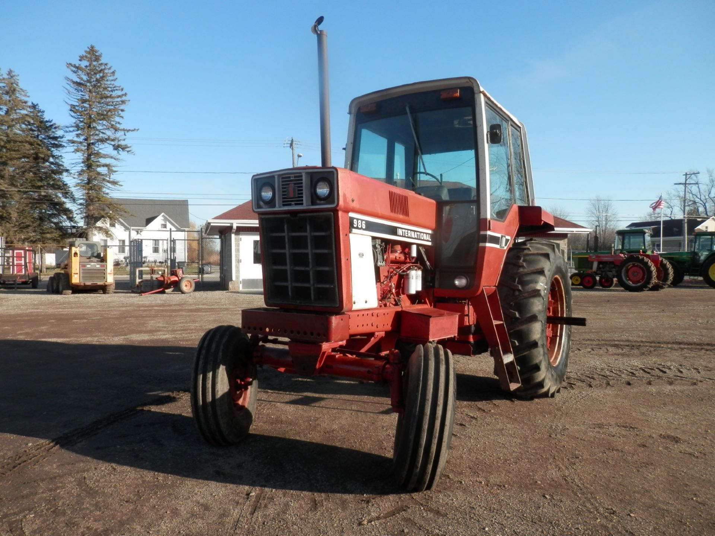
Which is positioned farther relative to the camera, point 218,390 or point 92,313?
point 92,313

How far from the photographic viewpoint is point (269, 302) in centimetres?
416

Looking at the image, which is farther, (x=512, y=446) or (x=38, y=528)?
(x=512, y=446)

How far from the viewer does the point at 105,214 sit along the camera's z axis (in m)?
39.8

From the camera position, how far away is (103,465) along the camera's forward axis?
3842mm

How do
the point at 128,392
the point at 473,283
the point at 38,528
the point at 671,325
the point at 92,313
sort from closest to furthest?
1. the point at 38,528
2. the point at 473,283
3. the point at 128,392
4. the point at 671,325
5. the point at 92,313

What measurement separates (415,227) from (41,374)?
5177 millimetres

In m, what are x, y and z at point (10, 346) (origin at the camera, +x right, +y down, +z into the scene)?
(-5.58, 1.27, 9.04)

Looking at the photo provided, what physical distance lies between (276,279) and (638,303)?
1499 centimetres

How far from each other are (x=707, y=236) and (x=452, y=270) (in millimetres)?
25509

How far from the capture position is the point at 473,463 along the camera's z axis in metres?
3.88

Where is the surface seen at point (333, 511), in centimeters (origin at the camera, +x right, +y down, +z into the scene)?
(-14, 137, 317)

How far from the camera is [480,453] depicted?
408 centimetres

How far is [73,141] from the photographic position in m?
39.8

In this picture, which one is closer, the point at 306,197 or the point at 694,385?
the point at 306,197

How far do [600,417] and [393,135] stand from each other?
314 cm

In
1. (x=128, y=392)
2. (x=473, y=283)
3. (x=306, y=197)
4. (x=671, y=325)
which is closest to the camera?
(x=306, y=197)

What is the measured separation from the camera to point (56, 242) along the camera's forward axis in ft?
132

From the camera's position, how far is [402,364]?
12.2ft

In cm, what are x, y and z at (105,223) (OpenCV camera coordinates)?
(-1839, -322, 4100)

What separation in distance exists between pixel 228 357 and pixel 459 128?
9.05 ft

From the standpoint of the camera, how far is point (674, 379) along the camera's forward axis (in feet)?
21.0

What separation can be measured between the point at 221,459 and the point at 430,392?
1.61 metres
